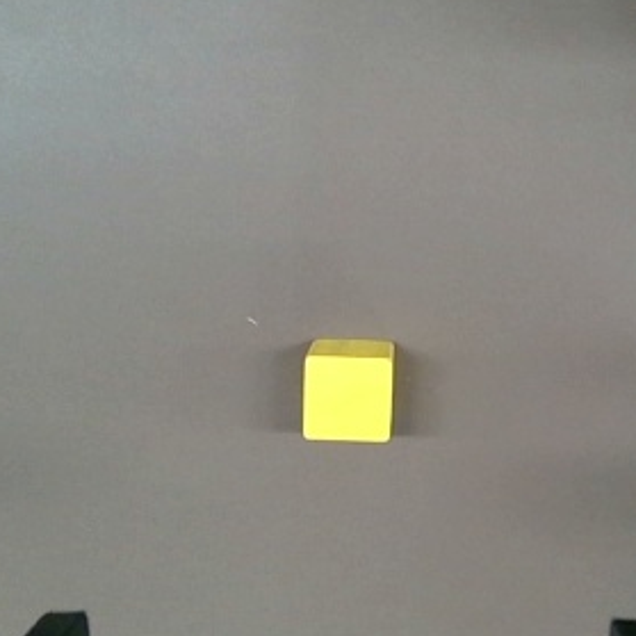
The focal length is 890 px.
the block seen at 347,372 width, estimated: 50 millimetres
the block seen at 347,372 distance to camera: 495 millimetres
